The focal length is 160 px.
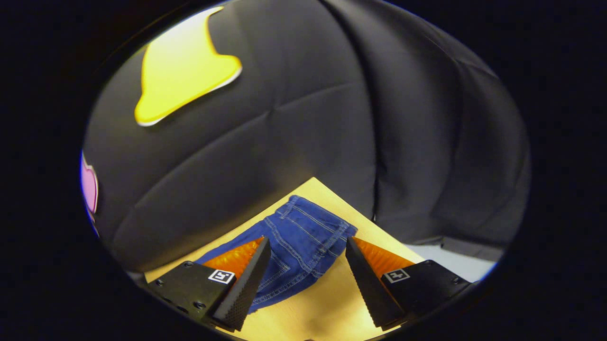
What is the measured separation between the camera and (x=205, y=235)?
0.968 feet

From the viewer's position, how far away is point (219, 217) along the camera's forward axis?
0.290 meters

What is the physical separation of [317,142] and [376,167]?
0.254 metres

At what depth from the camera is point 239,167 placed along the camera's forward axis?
259 mm

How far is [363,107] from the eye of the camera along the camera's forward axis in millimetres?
332

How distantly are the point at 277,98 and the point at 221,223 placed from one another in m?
0.325

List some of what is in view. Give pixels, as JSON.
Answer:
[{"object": "stitched waist", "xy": [303, 232]}, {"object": "table", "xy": [308, 308]}]

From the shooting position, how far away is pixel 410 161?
366 mm

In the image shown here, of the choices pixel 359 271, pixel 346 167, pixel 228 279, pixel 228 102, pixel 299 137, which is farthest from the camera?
pixel 346 167

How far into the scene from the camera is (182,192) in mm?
222

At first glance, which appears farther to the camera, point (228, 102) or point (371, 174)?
point (371, 174)

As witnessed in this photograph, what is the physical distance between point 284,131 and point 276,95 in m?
0.079

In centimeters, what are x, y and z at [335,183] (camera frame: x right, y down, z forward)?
(8.8, 3.0, 42.1)

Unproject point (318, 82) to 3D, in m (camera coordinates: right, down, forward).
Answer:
(0.029, -0.208, 0.250)

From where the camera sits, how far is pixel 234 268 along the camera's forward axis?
8.1cm

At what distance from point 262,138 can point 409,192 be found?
1.620ft

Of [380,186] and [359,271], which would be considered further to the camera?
[380,186]

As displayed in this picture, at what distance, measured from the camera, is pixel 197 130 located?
0.632 feet
